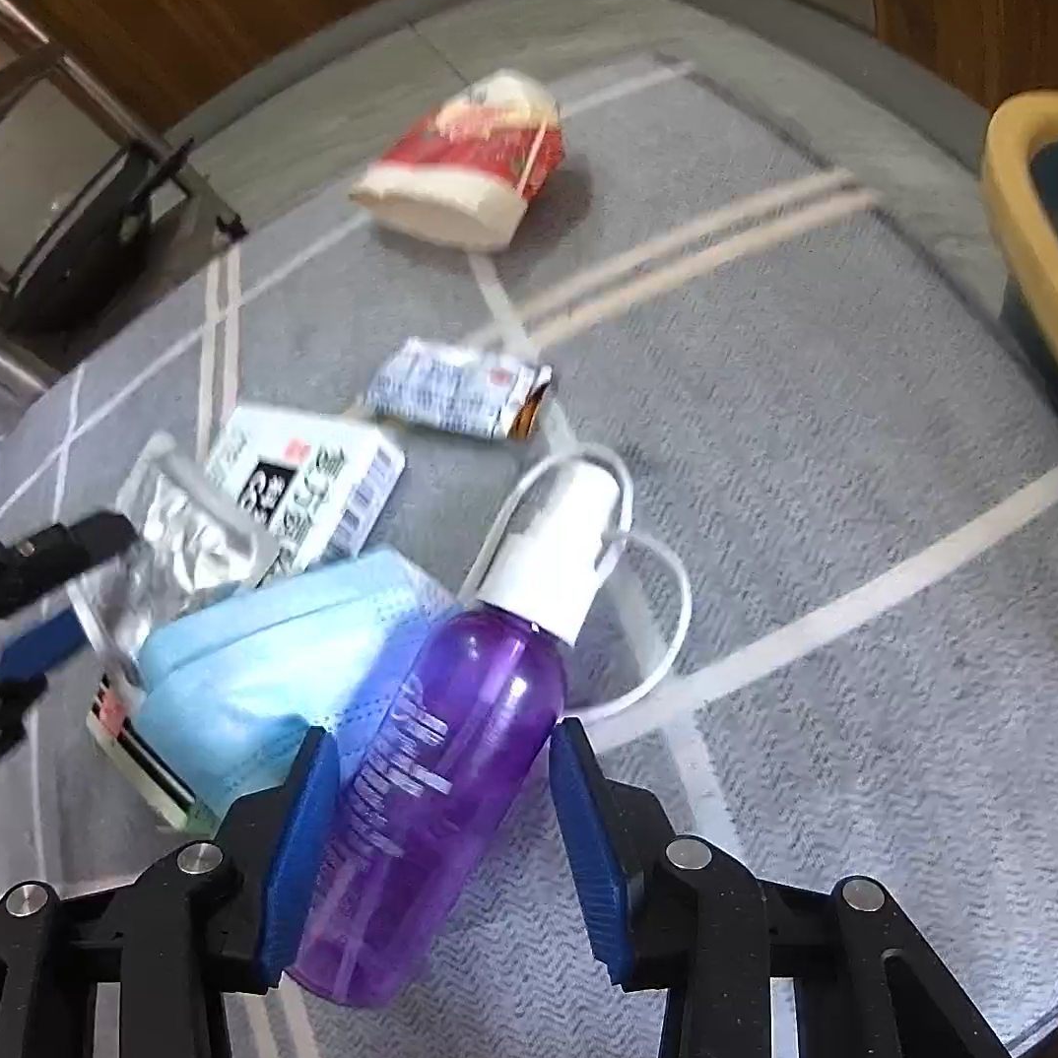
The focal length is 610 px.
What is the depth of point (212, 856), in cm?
7.6
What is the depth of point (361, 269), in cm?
22.5
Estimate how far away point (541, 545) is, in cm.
11.8
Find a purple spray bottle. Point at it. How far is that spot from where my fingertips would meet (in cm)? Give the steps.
Where the fingertips would meet: pixel (452, 761), depth: about 12.9 cm
Purple spray bottle: pixel (482, 699), depth: about 11.1 cm
Forward = object depth - fingertip depth = 11.1 - 12.9 = -1.8 cm
Right of the fingertips: about 0.5 cm
Down from the fingertips: about -1.7 cm
Straight-line distance = sqrt(forward^2 + right^2 + down^2) = sqrt((-1.8)^2 + 0.5^2 + (-1.7)^2) = 2.5 cm
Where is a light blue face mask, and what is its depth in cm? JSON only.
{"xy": [323, 646], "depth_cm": 12.9}
